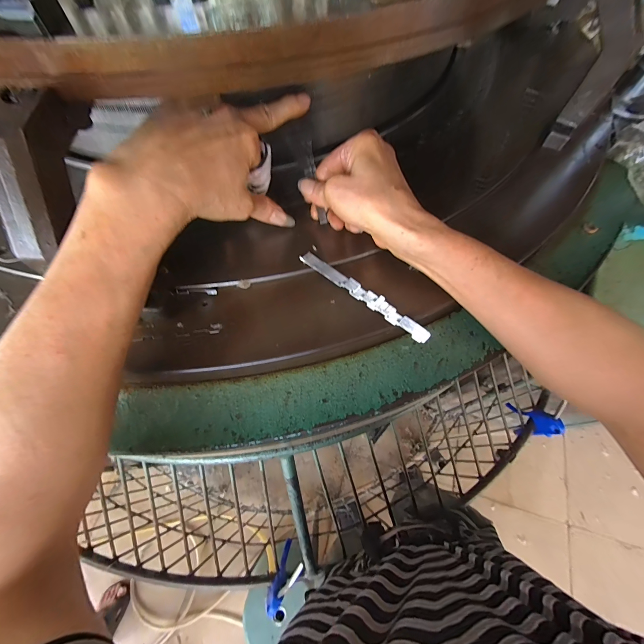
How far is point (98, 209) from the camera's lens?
17.1 centimetres

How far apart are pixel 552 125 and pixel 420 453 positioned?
1.266 m

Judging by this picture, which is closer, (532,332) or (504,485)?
(532,332)

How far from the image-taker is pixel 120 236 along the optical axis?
175 millimetres

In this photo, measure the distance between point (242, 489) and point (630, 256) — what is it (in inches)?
58.83

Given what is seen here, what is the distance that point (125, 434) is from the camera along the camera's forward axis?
0.829 ft

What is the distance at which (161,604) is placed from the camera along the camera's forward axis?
1.163 metres

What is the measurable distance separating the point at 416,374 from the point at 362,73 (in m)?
0.321

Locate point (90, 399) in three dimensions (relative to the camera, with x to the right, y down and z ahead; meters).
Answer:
(-0.141, 0.047, 0.176)

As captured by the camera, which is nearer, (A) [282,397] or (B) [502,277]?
(B) [502,277]

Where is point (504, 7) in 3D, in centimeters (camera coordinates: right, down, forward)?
(18.0, -31.0, 28.5)

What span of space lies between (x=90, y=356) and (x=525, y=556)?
69.67 inches

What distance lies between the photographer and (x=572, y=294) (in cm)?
23.0

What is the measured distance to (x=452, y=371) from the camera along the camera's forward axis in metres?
0.277

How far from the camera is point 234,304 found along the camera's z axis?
275mm

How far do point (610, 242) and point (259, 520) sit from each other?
128.9 cm

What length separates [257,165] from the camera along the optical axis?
25.4 centimetres

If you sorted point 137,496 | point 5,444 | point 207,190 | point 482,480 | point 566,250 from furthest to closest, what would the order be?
1. point 137,496
2. point 482,480
3. point 566,250
4. point 207,190
5. point 5,444

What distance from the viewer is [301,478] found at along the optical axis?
1.368 m

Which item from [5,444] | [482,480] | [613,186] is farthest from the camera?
[482,480]

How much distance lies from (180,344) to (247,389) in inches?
2.88

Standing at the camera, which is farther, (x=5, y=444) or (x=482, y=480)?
(x=482, y=480)

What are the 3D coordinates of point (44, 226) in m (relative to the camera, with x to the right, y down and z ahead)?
(-0.167, -0.058, 0.173)
